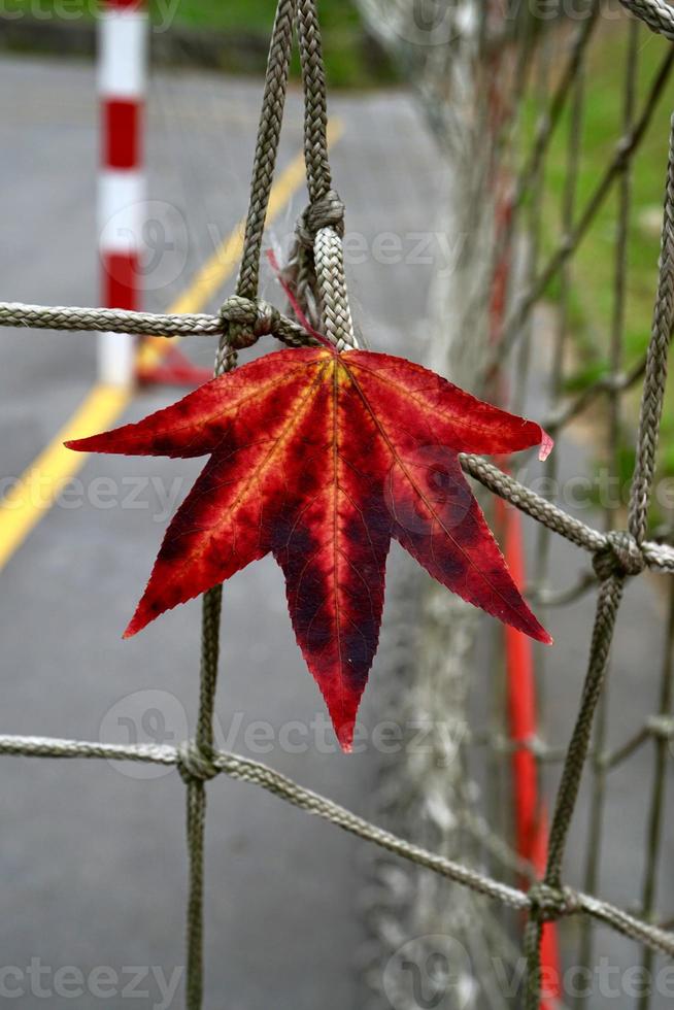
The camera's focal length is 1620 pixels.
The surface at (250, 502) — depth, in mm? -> 406 mm
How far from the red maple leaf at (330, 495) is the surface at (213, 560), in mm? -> 33 mm
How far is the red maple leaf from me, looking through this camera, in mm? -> 405 mm
